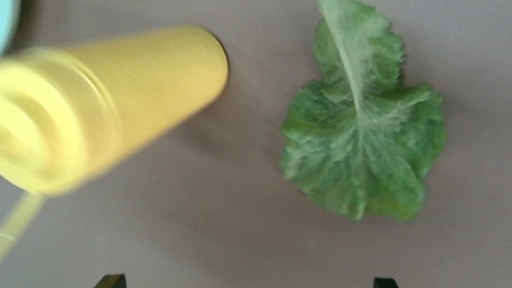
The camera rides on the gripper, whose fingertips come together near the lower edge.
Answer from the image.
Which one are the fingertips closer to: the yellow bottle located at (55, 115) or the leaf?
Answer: The yellow bottle.
